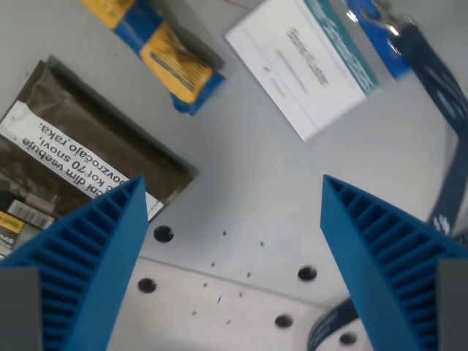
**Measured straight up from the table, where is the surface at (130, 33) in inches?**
It's 1.3 inches up.

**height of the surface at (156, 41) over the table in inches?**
It's 1.3 inches up.

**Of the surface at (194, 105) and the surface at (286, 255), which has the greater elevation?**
It's the surface at (194, 105).

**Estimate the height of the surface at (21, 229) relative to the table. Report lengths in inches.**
Its height is 1.1 inches.

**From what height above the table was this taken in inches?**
The camera is at 13.4 inches.

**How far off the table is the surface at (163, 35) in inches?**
Its height is 1.1 inches.

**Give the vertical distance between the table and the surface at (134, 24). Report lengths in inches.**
It's 1.3 inches up.

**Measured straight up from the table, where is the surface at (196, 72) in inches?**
Its height is 1.0 inches.

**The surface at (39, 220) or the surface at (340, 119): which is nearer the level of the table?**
It's the surface at (340, 119).

